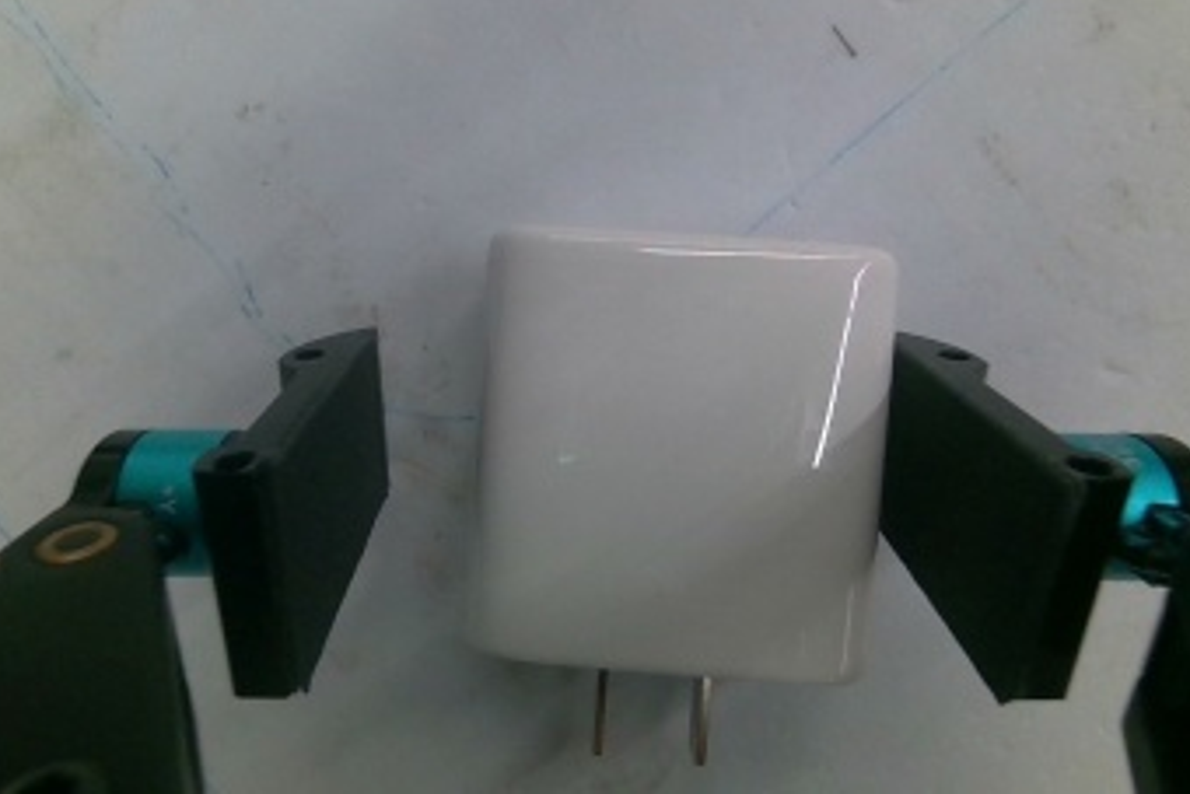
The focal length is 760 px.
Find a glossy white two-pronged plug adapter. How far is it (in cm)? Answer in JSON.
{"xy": [691, 365], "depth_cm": 8.3}
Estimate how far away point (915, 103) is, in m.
0.107
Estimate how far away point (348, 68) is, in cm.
11.1
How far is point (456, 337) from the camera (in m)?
0.111
